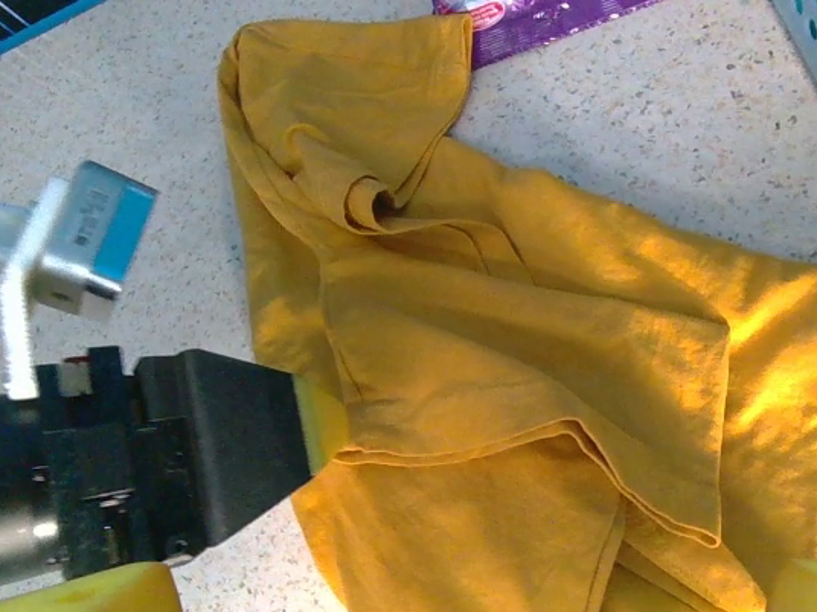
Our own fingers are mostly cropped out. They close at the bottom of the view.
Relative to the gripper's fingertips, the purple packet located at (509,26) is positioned 2.2 cm to the right, 9.8 cm up and 29.7 cm forward.
